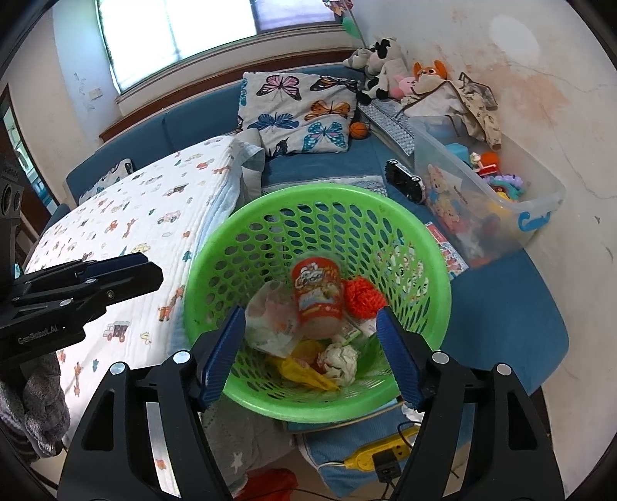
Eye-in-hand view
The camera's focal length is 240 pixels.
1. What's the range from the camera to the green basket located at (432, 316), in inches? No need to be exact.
7
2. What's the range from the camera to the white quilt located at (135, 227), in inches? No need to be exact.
14
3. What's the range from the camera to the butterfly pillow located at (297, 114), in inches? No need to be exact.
39
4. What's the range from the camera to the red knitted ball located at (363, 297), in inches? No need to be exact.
13
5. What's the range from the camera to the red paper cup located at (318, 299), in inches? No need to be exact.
12
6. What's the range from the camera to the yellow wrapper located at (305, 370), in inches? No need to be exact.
10
